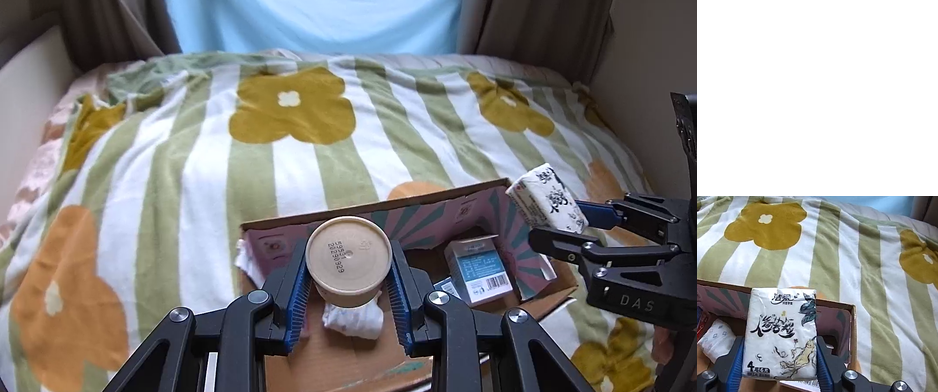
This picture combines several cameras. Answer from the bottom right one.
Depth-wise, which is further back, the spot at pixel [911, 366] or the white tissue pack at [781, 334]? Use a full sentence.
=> Of the two, the spot at pixel [911, 366] and the white tissue pack at [781, 334], the farther is the spot at pixel [911, 366].
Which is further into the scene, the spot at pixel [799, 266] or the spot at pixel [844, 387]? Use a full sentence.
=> Checking the spot at pixel [799, 266] against the spot at pixel [844, 387], the farther from the camera turns out to be the spot at pixel [799, 266].
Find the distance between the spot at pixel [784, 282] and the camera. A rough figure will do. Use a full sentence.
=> In camera coordinates, the spot at pixel [784, 282] has a depth of 35 cm.
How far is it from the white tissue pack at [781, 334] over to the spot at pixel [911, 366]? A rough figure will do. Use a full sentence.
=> The Euclidean distance from the white tissue pack at [781, 334] to the spot at pixel [911, 366] measures 31 cm.
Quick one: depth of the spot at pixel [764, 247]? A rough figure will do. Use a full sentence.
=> The spot at pixel [764, 247] lies at roughly 43 cm from the camera.
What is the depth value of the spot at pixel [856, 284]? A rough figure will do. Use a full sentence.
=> Seen from the camera, the spot at pixel [856, 284] lies at a depth of 40 cm.
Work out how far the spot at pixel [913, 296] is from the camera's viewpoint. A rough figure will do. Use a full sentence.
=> From the lens, the spot at pixel [913, 296] is about 40 cm away.
